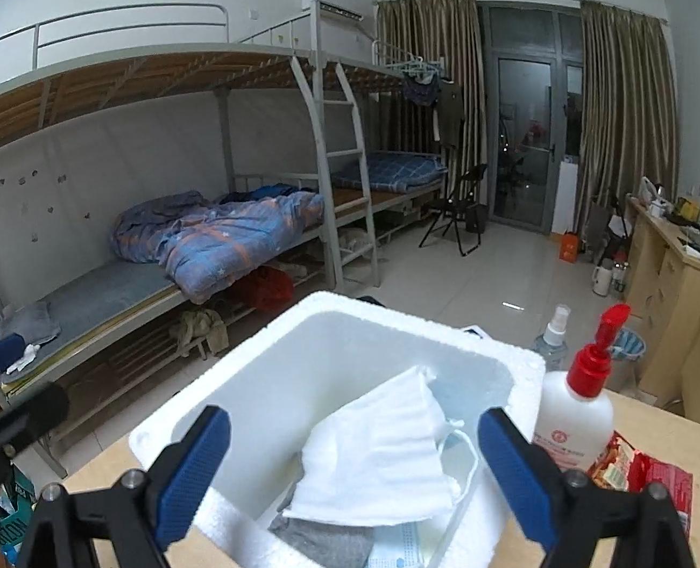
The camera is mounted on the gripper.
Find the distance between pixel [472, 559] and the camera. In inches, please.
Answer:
3 inches
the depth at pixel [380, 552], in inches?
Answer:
6 inches
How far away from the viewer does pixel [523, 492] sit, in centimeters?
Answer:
7 centimeters
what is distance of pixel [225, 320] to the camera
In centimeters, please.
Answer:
166 centimeters
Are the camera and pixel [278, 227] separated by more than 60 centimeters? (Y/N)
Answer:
Y
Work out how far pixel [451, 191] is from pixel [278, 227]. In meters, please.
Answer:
2.51 meters
